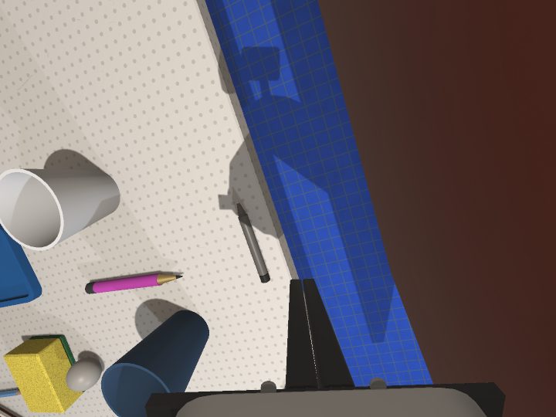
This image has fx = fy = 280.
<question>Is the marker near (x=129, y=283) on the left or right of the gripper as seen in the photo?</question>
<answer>Left</answer>
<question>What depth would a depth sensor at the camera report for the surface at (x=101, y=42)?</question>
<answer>Approximately 28 centimetres</answer>
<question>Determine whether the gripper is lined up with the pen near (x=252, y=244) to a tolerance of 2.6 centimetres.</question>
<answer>No</answer>
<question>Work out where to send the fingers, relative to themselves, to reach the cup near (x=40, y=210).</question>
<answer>Left: 26 centimetres, up: 2 centimetres, forward: 11 centimetres</answer>
